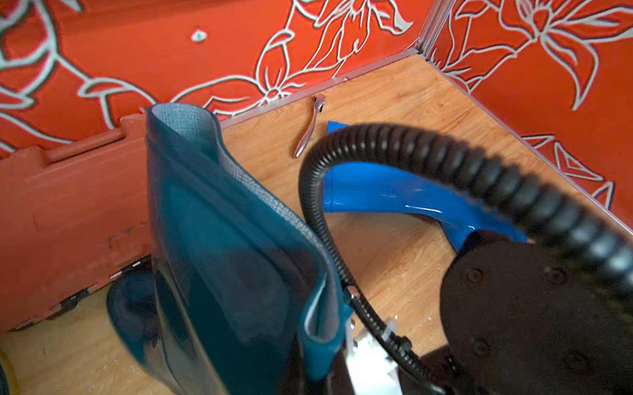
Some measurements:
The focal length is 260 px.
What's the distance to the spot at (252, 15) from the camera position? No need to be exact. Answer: 39 centimeters
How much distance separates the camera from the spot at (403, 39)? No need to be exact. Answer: 67 centimeters
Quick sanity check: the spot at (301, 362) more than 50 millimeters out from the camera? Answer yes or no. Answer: yes
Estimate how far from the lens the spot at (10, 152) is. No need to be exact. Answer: 32 centimeters
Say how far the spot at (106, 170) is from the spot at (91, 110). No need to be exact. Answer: 8 centimeters
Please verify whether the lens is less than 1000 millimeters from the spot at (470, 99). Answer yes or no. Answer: yes
